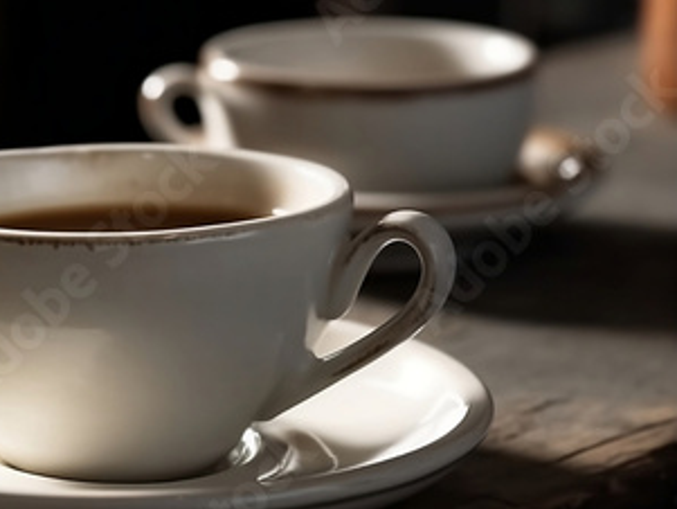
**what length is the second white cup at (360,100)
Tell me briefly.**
Roughly 11.2 cm.

